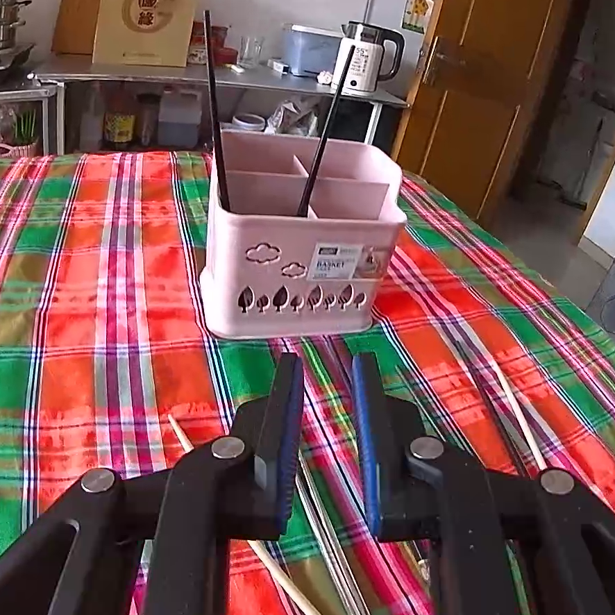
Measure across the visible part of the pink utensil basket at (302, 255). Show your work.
Real span ~ 17.3 cm
Edge pixels: (298, 135), (306, 335)
Span in pixels = sqrt((306 - 298)**2 + (335 - 135)**2) = 200 px
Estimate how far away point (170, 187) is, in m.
0.529
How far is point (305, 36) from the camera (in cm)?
137.3
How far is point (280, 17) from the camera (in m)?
1.486
